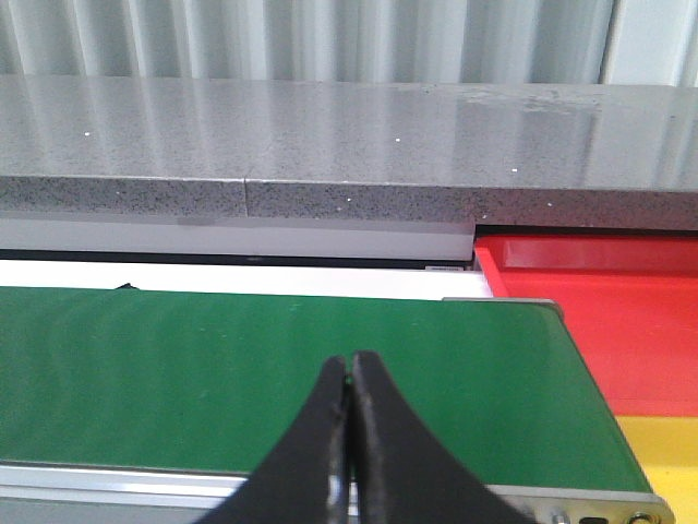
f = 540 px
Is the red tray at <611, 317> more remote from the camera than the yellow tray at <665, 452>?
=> yes
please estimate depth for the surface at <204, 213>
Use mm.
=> Looks like 522 millimetres.
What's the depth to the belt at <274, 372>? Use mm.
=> The depth is 293 millimetres.
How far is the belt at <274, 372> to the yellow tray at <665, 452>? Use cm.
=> 23.5 centimetres
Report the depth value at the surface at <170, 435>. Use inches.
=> Somewhere near 10.0 inches.
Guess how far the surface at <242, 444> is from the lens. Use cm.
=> That's 24.8 centimetres.
